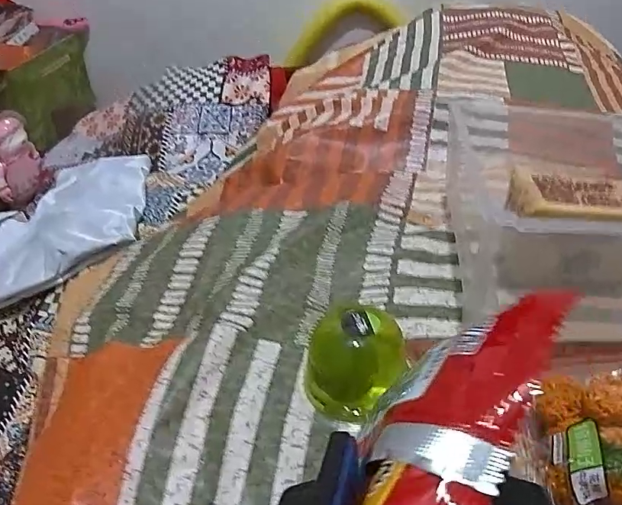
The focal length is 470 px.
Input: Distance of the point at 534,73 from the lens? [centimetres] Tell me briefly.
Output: It's roughly 51.7 centimeters from the lens.
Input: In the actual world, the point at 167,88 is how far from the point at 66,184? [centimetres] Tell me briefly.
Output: Around 31.8 centimeters, point to point.
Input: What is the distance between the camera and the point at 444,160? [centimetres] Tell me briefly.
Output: The camera is 40.9 centimeters from the point at 444,160.
